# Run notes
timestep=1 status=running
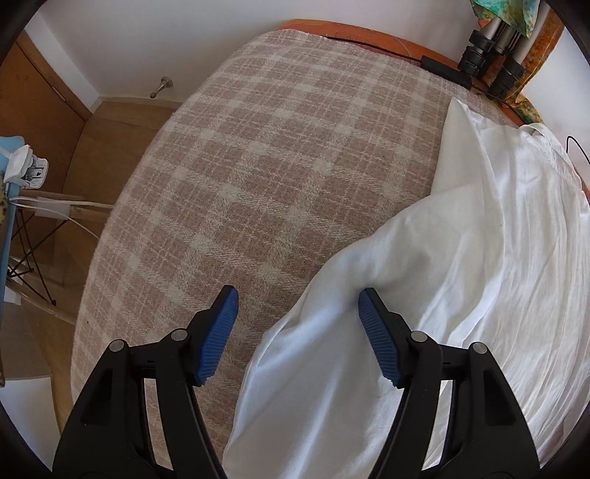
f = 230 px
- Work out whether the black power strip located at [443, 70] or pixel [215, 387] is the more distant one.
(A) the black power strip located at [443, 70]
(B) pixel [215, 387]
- A
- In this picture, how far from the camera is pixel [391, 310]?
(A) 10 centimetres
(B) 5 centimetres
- A
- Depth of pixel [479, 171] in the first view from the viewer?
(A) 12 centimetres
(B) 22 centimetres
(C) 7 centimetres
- A
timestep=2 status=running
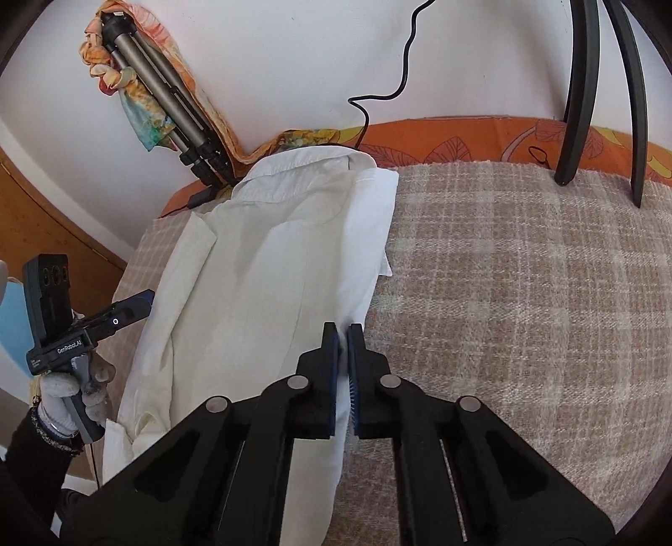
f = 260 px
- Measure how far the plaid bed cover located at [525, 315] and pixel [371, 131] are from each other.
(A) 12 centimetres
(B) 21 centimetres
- B
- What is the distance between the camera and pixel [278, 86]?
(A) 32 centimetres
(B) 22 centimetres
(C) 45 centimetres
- B
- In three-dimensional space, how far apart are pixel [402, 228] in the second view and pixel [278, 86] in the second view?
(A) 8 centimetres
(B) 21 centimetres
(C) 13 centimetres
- B
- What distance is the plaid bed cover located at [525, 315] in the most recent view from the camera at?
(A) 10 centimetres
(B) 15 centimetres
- A
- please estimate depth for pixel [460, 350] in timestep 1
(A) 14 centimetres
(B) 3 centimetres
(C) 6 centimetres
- C
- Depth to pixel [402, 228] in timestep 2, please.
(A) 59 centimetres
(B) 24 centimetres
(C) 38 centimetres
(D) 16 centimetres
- D
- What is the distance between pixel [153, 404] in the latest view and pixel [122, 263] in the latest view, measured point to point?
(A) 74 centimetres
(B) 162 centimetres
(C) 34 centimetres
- B
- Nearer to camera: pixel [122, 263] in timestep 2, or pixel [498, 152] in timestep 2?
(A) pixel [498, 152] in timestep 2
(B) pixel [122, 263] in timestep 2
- A
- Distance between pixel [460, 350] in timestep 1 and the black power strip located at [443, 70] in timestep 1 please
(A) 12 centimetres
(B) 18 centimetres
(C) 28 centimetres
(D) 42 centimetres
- C
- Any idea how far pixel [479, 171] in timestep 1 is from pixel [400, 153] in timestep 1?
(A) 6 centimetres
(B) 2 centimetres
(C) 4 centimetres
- A
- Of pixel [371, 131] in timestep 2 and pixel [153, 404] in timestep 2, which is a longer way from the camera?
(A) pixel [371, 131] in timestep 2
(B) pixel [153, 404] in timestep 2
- A
